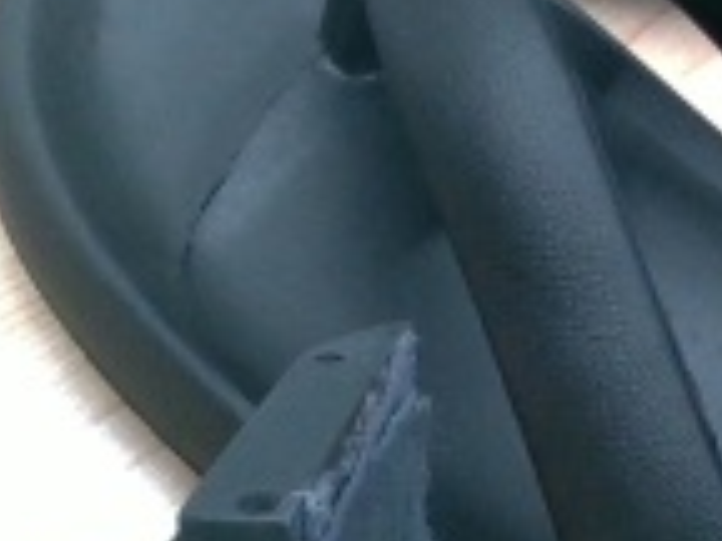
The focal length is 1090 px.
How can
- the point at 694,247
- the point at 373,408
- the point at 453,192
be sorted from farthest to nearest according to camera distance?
the point at 694,247 > the point at 453,192 > the point at 373,408

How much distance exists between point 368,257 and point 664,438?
69mm

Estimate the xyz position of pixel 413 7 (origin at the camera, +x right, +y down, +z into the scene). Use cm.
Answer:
(0.8, -3.8, 16.3)

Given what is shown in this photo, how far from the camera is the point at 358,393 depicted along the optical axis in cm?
9.2

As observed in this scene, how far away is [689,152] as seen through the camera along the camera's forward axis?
0.651 ft

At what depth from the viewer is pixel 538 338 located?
14.2 cm

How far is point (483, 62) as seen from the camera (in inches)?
6.05

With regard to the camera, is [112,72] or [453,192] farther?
[112,72]

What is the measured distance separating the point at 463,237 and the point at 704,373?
0.174 feet

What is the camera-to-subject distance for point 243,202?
7.49 inches

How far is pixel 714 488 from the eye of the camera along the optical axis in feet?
0.43

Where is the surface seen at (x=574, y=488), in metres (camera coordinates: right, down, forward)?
(0.028, 0.028, 0.138)

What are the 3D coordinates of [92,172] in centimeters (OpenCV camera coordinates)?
(-4.0, -1.5, 18.6)

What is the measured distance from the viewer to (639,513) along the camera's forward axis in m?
0.13

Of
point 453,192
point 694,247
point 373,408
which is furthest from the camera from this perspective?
point 694,247

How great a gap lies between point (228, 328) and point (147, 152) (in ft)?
0.12

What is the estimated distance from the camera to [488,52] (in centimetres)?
15.4

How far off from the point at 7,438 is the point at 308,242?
0.181ft

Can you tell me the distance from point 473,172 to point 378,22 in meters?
0.03

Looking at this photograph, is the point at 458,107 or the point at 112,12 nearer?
the point at 458,107

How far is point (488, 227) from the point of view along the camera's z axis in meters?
0.15

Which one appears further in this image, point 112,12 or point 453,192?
point 112,12

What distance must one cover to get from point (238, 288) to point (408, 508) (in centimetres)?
8.8
